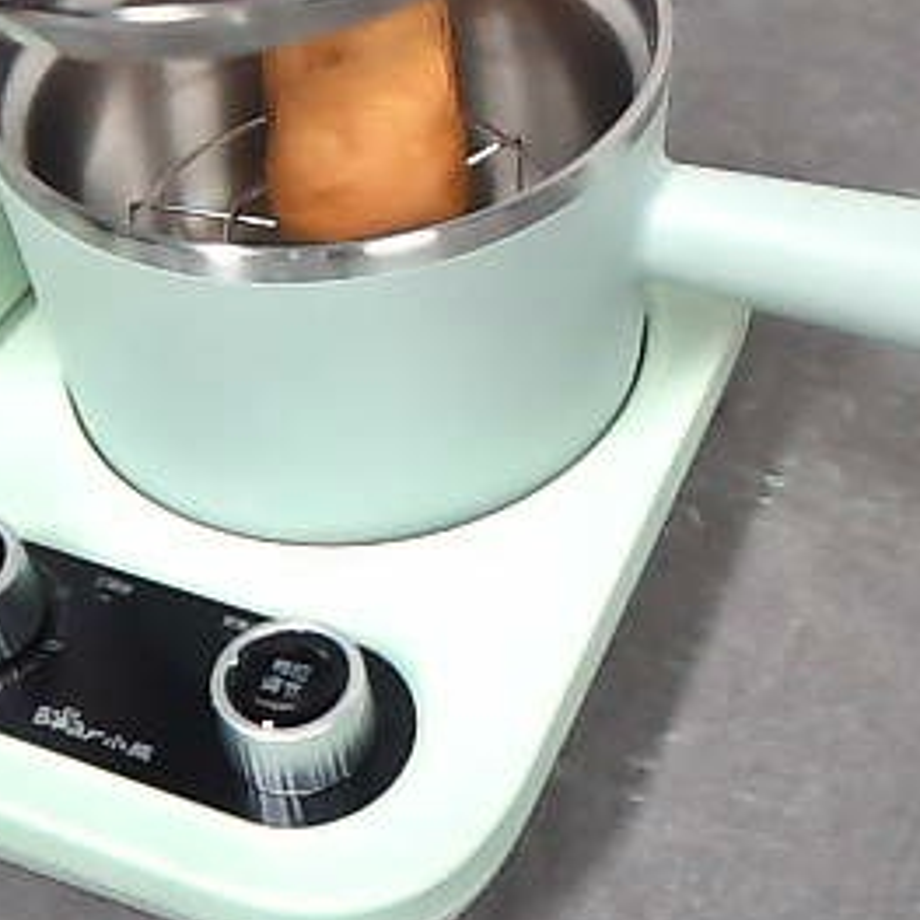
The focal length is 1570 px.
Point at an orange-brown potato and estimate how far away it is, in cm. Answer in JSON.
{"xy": [365, 99], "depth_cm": 34.8}
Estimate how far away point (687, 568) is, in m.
0.437
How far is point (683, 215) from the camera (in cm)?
34.8
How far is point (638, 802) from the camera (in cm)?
39.2
